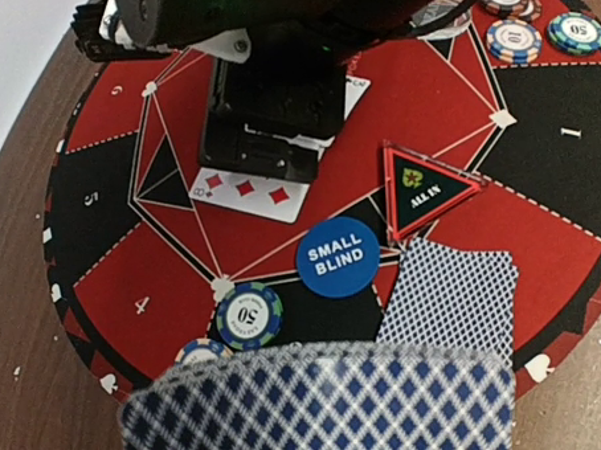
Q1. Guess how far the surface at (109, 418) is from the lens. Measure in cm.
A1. Estimated at 26.2 centimetres.

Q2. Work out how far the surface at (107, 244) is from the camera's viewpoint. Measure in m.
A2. 0.315 metres from the camera.

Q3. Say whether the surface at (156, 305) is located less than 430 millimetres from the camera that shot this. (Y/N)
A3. Y

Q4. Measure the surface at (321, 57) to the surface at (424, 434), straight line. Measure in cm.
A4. It comes to 17.1 centimetres.

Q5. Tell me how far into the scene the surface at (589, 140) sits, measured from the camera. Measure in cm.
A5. Maybe 23.5 centimetres.

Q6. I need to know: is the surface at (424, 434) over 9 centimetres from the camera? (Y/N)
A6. N

